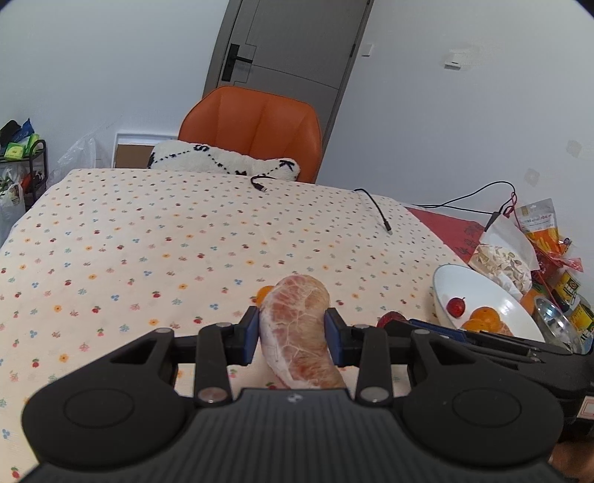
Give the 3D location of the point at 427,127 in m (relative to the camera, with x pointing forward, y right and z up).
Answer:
(1.060, 0.597, 0.543)

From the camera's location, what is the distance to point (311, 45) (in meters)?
1.366

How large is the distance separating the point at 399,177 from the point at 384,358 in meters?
1.306

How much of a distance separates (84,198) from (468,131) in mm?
1203

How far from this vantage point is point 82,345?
147 millimetres

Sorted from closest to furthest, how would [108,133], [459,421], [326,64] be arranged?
1. [459,421]
2. [108,133]
3. [326,64]

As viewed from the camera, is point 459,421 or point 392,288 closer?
point 459,421

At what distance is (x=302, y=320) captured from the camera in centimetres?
14.0

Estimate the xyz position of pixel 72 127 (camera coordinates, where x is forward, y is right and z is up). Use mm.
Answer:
(1114, -1305, 711)

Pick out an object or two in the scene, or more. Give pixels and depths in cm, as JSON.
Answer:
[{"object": "pomelo segment", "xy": [297, 331], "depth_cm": 13.4}, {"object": "floral-clothed bench", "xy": [149, 238], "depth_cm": 27.3}]

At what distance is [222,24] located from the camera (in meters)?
1.124

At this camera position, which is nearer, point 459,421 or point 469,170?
point 459,421

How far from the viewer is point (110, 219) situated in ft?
0.914

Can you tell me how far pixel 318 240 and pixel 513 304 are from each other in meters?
0.314

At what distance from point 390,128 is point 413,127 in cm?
16.1

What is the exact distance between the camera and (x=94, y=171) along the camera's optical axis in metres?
0.367

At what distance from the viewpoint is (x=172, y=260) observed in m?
0.256

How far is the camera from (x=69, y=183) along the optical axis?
315mm
